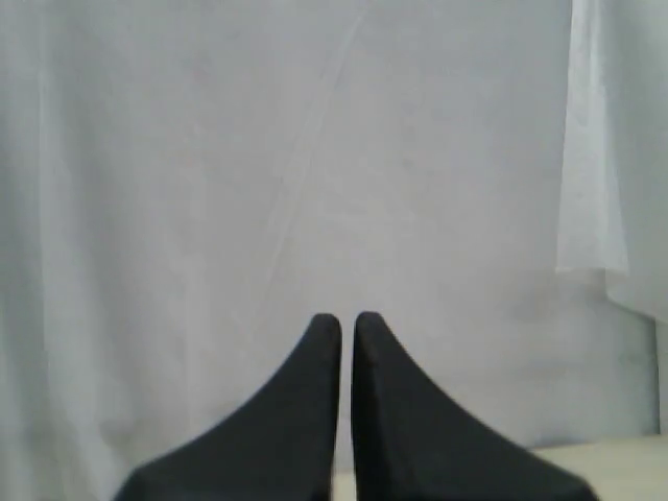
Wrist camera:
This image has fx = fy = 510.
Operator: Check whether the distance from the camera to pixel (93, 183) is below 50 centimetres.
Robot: nope
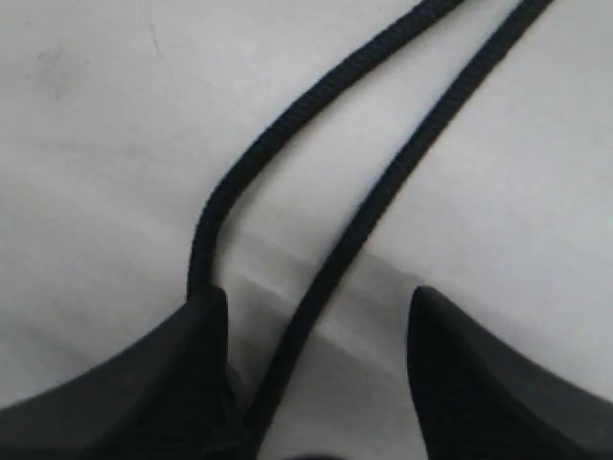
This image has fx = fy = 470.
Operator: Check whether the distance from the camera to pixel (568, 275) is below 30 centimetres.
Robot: yep
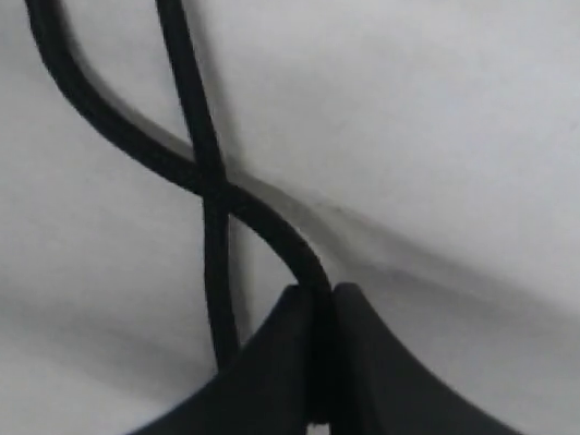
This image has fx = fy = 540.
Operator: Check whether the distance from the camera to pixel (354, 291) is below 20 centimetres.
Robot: yep
